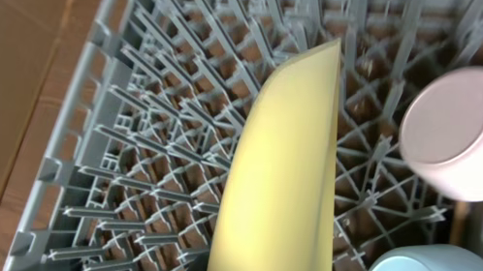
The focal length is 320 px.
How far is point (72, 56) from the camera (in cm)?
55.7
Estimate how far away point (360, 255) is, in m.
0.34
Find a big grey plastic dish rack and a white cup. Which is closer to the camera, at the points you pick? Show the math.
Big grey plastic dish rack: pixel (176, 68), depth ≈ 45.0 cm
White cup: pixel (472, 120), depth ≈ 24.3 cm
Depths: 24.3 < 45.0
Answer: white cup
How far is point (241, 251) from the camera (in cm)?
6.9
